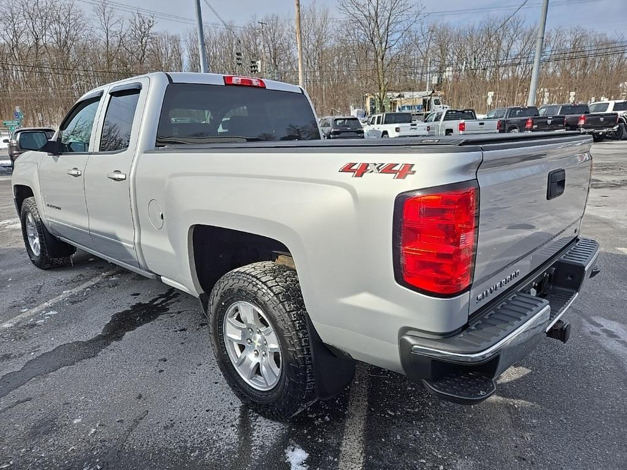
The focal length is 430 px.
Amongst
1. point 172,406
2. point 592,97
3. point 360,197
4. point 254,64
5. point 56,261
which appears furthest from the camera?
point 592,97

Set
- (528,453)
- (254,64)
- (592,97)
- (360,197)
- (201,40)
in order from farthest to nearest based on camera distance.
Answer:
(592,97) > (254,64) > (201,40) > (528,453) > (360,197)

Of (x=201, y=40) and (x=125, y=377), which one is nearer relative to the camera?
(x=125, y=377)

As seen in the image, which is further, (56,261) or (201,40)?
(201,40)

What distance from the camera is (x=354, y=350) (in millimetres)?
1996

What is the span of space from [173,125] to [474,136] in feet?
7.46

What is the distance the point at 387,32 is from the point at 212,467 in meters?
40.4

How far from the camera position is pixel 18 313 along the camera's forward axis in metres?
4.08

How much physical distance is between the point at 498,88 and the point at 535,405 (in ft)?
189

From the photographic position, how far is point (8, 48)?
137ft

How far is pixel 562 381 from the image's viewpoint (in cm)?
275

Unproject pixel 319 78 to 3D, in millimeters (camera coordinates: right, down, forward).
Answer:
(756, -20343, 55344)

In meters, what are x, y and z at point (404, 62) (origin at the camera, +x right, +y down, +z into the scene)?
(10.09, -19.14, 47.25)

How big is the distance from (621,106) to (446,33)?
1349 inches

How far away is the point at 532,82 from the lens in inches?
856

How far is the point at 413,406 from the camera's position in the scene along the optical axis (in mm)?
2564

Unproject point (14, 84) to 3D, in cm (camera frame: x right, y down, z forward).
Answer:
(-2875, -1445, 4091)

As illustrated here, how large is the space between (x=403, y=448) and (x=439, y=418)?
13.6 inches

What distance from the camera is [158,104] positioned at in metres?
3.19

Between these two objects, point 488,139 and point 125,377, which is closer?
point 488,139

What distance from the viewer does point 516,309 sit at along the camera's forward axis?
2018mm

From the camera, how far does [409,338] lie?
1771 millimetres

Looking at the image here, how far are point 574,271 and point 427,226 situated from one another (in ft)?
5.09
